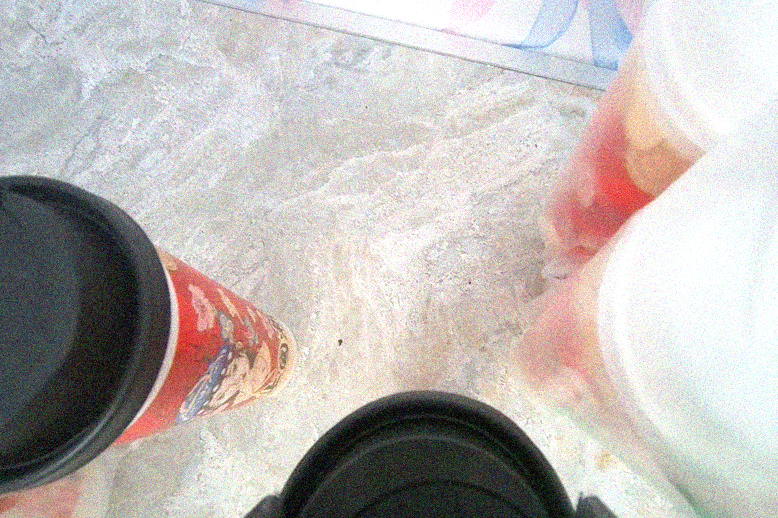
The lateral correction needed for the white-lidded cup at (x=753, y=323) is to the right.
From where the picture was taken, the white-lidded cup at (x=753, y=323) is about 0.07 metres away.
